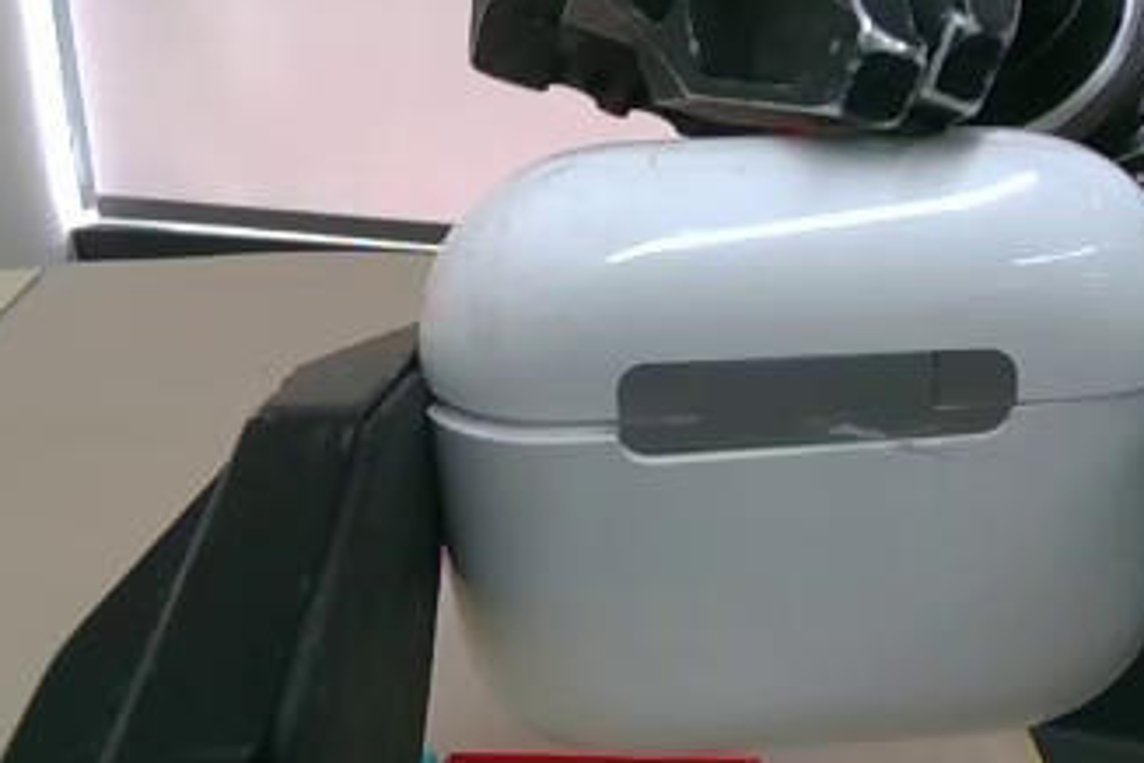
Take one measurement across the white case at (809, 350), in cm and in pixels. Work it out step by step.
True size ~ 4.1 cm
Edges: (806, 140), (816, 735)
Size in pixels = sqrt((816 - 806)**2 + (735 - 140)**2) = 595 px
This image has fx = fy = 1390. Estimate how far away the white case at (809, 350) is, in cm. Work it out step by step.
Distance = focal length * true size / size in pixels = 1390 * 4.1 / 595 = 9.6 cm
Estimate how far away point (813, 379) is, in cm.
8.7
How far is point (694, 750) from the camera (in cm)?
9.6
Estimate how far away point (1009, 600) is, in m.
0.092
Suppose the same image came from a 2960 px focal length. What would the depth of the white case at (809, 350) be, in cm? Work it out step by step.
Distance = focal length * true size / size in pixels = 2960 * 4.1 / 595 = 20.4 cm
